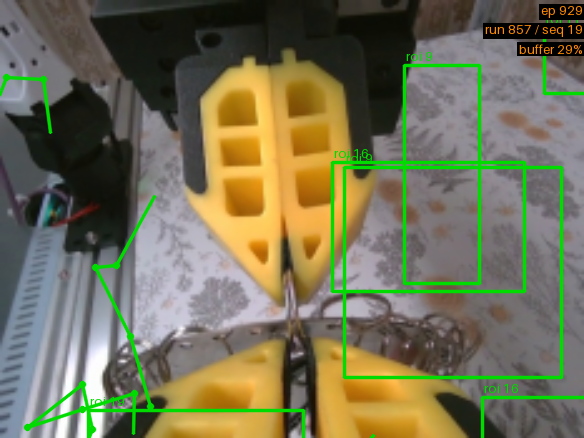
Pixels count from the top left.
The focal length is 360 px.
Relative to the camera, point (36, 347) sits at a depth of 34.9 cm.
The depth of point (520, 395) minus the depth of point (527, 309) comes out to -4.6 cm.
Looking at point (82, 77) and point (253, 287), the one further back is point (82, 77).
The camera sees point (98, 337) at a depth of 35.2 cm.
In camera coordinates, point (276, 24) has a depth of 9.9 cm.
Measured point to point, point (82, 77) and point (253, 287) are 57.4 cm apart.
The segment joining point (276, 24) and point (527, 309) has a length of 35.9 cm.
